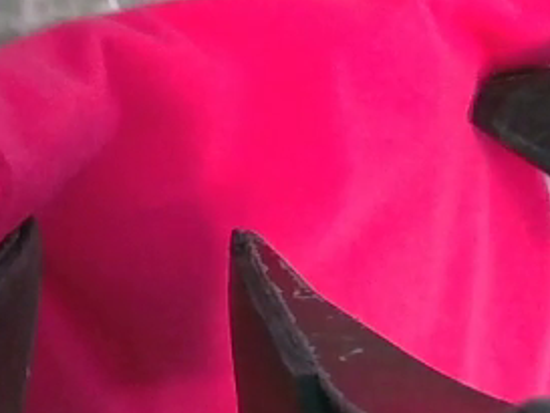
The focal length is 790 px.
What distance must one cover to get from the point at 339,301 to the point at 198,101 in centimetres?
6.7

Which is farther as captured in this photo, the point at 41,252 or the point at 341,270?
the point at 341,270

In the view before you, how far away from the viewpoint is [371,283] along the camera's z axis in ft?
0.694

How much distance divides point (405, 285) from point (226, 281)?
6.1cm

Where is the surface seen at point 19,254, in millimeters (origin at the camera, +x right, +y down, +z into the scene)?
(-42, 8, 125)

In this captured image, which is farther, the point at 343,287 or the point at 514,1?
the point at 514,1

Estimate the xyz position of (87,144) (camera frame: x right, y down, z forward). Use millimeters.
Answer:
(-36, -12, 150)

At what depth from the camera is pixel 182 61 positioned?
0.545 ft

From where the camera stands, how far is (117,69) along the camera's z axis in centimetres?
15.7

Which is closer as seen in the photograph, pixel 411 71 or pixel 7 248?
pixel 7 248

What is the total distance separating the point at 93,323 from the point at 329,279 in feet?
0.217

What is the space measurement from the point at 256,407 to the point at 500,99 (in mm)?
155

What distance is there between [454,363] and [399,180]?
5.8cm

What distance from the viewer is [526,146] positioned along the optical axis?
0.773ft

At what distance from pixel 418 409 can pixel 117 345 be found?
10.3 centimetres

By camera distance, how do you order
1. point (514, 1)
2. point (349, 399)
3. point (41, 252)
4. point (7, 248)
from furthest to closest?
point (514, 1), point (41, 252), point (7, 248), point (349, 399)

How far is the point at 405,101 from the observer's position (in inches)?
8.41

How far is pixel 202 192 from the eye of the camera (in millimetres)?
172

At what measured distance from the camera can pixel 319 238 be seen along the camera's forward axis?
0.642ft

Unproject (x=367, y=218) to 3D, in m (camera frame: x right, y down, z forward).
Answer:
(0.023, 0.003, 0.208)

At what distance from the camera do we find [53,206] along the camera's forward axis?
0.498 feet

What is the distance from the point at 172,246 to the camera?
169 millimetres

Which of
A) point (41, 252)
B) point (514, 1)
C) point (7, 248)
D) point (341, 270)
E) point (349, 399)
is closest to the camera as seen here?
point (349, 399)
